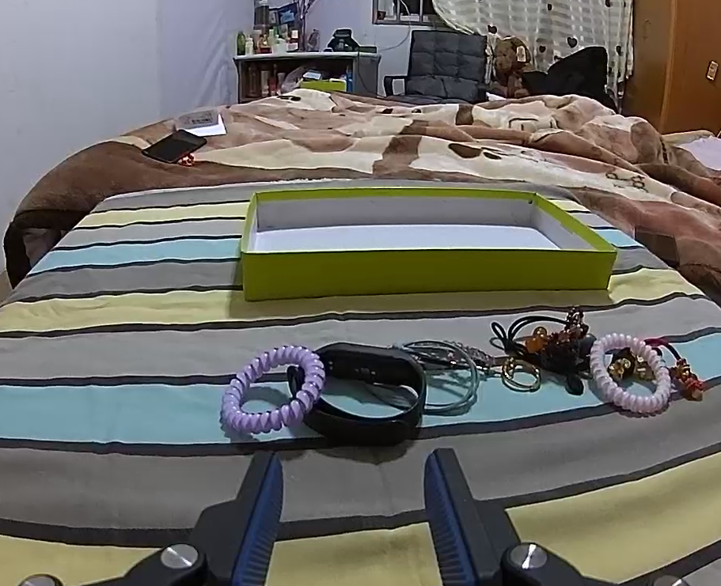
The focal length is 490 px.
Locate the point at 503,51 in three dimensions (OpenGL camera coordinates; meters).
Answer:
(0.782, 1.342, -2.361)

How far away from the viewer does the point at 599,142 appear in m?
1.244

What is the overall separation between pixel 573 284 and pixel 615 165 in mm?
881

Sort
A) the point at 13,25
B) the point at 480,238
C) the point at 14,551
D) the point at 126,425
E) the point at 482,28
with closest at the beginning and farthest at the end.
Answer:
the point at 14,551 → the point at 126,425 → the point at 480,238 → the point at 13,25 → the point at 482,28

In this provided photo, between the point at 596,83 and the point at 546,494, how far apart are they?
2.743 m

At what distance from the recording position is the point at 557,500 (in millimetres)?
171

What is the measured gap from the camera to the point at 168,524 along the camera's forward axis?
0.519ft

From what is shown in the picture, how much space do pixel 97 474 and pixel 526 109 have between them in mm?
1624

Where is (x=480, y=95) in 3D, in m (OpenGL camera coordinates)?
(0.624, 1.040, -2.345)

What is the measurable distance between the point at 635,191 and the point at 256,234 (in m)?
0.839

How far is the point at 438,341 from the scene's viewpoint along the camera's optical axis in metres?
0.280

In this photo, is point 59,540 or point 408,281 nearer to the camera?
point 59,540

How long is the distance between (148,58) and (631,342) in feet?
7.280

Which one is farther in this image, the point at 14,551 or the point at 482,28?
the point at 482,28

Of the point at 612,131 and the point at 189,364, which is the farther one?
the point at 612,131

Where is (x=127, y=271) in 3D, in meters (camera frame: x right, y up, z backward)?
(-0.184, 0.020, -0.354)

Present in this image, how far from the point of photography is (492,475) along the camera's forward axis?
0.619 ft

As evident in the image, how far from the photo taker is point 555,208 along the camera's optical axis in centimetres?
43.2

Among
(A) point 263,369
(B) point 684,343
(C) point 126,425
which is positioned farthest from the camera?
(B) point 684,343

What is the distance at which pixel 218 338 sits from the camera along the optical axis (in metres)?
0.277

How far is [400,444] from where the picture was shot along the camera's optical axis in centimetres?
20.6

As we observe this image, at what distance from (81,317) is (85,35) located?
1781mm

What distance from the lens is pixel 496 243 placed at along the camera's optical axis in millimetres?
419
